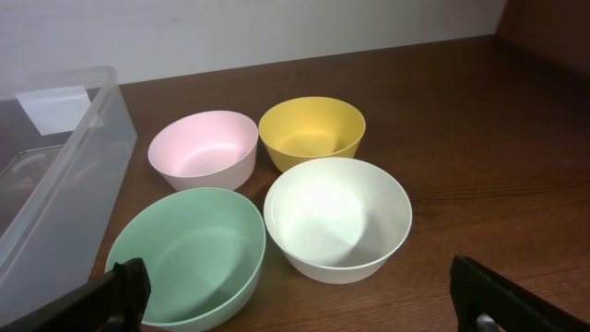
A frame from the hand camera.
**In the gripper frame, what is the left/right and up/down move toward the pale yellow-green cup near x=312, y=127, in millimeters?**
The alignment correction needed for the pale yellow-green cup near x=312, y=127 in the gripper frame is 24 millimeters right and 49 millimeters down.

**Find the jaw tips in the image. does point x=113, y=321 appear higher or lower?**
In the image, point x=113, y=321 appears lower than the jaw tips.

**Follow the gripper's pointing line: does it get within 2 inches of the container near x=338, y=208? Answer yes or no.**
No.

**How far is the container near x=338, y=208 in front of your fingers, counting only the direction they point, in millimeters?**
Projected onto the approach axis, the distance from the fingertips to the container near x=338, y=208 comes to 181 millimeters.

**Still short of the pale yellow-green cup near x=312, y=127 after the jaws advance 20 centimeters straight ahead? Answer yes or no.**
Yes.

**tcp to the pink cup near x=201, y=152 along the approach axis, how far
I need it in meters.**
Only counting the approach direction, the pink cup near x=201, y=152 is forward of the fingertip plane by 0.280 meters.

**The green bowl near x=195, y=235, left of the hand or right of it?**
To center on the green bowl near x=195, y=235, the arm must translate left.

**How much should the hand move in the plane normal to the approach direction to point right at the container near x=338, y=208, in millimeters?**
Aligning the claw with the container near x=338, y=208 in the tool frame takes 45 millimeters right and 92 millimeters down.

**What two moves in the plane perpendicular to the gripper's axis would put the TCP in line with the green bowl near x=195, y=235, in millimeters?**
To center the green bowl near x=195, y=235 on the tool axis, the gripper moves 93 millimeters left and 108 millimeters down.

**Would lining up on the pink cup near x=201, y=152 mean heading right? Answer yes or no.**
No.

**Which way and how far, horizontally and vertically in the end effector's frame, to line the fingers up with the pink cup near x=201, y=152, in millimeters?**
In gripper coordinates, pointing the fingers straight at the pink cup near x=201, y=152 calls for a shift of 118 millimeters left and 73 millimeters down.

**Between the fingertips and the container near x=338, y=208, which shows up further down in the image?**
In the image, the fingertips appear further down.

